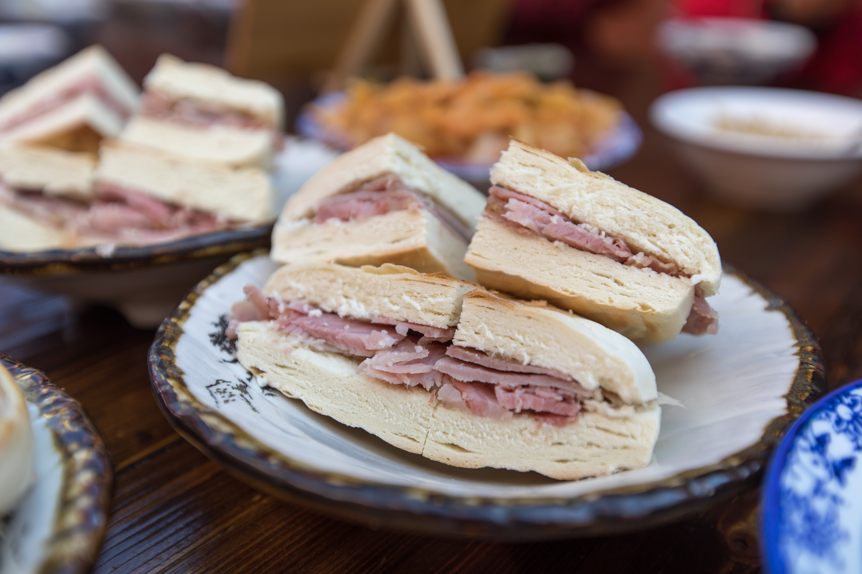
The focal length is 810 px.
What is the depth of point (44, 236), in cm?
36.3
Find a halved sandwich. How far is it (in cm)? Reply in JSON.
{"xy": [452, 369], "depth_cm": 24.4}
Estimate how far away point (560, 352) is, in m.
0.233
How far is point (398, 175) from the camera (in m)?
0.279
